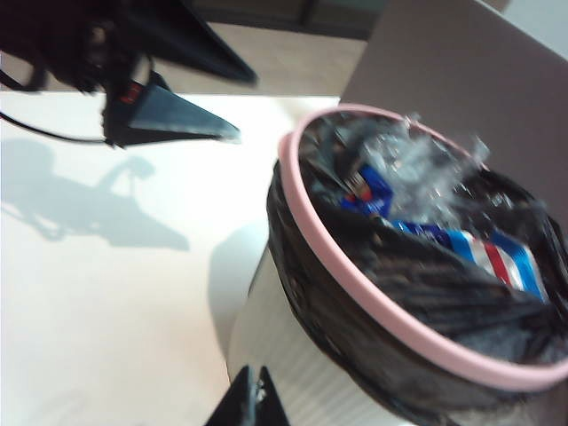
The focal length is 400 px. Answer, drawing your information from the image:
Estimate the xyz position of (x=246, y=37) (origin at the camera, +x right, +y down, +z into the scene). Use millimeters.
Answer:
(-316, -1286, 2991)

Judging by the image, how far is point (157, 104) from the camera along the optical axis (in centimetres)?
29.6

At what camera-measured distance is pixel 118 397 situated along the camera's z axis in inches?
15.01

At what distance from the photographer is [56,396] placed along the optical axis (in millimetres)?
363

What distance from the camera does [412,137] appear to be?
1.188ft

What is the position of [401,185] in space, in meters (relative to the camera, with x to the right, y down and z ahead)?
(0.094, -0.022, 0.339)

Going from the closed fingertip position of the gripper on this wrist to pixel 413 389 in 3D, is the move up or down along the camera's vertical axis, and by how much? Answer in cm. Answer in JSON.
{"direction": "down", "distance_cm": 7.0}

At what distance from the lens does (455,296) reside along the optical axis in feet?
0.762

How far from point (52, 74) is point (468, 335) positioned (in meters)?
0.296

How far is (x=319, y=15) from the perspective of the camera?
11.168ft

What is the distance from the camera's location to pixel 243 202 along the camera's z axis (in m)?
0.639

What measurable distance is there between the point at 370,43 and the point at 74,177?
1.878ft

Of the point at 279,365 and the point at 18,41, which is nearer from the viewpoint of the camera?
the point at 18,41

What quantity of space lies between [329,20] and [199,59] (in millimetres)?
3650

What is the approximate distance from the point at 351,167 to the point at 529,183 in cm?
37.7

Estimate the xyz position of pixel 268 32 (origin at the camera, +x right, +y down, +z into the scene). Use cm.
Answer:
(-16.5, -143.7, 324.4)

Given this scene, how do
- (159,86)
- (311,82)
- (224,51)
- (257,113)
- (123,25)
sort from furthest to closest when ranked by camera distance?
(311,82) > (257,113) > (159,86) > (224,51) > (123,25)

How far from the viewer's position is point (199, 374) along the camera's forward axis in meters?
0.424

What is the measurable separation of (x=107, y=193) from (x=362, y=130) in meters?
0.365

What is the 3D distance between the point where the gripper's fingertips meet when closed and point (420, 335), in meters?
0.147

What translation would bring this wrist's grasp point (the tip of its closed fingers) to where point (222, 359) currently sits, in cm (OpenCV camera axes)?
(-6.5, 12.6, 34.9)

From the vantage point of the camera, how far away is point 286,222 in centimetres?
25.8

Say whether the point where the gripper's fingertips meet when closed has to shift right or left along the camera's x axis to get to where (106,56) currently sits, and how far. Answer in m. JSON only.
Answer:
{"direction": "left", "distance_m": 0.106}

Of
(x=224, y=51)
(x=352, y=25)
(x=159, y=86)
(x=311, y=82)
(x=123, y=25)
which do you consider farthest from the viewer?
(x=352, y=25)

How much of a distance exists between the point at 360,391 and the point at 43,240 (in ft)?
1.286

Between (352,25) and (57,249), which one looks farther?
(352,25)

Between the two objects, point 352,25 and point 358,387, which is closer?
point 358,387
